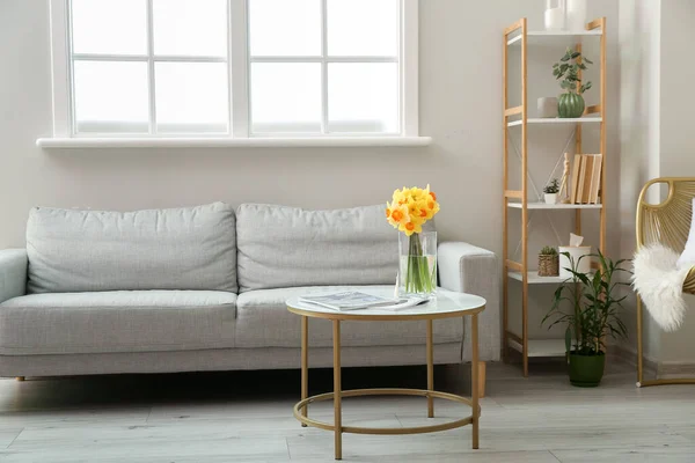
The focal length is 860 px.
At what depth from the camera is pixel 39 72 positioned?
13.4 ft

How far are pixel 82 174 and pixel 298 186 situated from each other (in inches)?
40.5

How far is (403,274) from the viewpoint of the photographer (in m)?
2.95

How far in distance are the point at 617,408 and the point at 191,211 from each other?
2.02m

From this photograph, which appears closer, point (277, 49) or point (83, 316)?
point (83, 316)

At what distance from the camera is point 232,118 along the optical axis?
419cm

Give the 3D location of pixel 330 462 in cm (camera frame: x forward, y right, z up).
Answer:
(273, -5, -73)

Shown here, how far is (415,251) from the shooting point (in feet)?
9.64

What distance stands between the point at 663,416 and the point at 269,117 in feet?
7.40

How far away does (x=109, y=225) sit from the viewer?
382cm

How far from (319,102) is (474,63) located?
0.79 metres

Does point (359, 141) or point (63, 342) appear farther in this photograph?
point (359, 141)

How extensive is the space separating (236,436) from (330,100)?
1902 mm

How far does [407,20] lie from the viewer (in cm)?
421

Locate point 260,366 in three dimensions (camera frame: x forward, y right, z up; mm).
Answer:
(3445, -349, -538)

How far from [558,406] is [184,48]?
2.42m

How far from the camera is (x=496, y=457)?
2770mm

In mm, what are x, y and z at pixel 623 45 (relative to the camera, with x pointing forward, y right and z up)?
(4266, 1363, 917)

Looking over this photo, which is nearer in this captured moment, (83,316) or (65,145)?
(83,316)

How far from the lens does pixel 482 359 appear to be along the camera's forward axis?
3.54 meters

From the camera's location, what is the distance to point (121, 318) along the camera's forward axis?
3332mm
